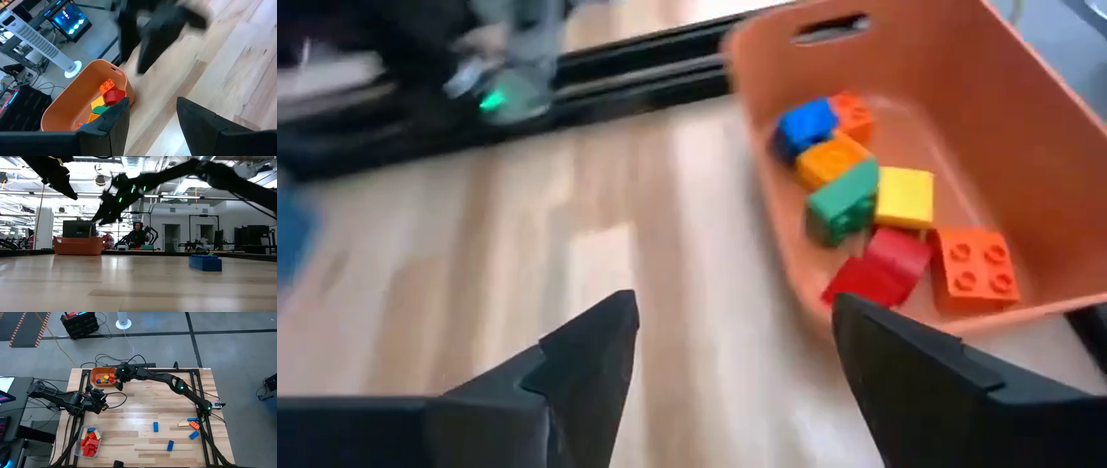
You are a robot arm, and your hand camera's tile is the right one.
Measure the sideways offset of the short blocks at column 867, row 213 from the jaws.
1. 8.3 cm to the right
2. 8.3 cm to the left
1.

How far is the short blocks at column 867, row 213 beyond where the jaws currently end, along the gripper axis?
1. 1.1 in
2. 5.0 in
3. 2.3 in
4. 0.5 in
2.

